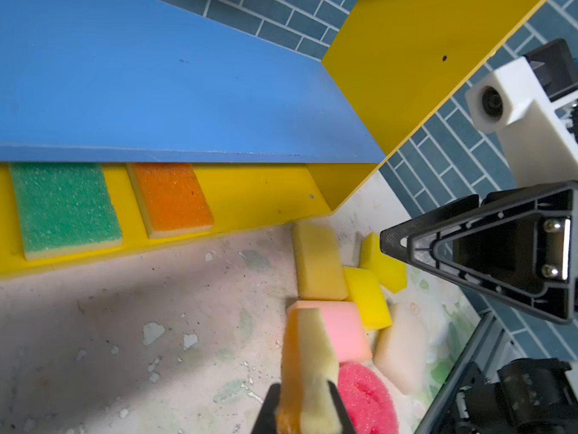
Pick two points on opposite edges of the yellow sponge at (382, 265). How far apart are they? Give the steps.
Real span ≈ 10.3 cm
Opposite edges: (362, 243), (403, 288)
Apparent span = sqrt((403 - 362)^2 + (288 - 243)^2) = 61 px
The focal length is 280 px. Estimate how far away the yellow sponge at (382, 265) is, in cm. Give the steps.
Distance = focal length * real span / apparent span = 280 * 10.3 / 61 = 47.3 cm
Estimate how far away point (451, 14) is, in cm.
34.7
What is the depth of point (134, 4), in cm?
27.5
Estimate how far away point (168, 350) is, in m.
0.273
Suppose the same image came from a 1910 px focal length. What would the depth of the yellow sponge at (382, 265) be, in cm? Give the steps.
Distance = focal length * real span / apparent span = 1910 * 10.3 / 61 = 322.5 cm
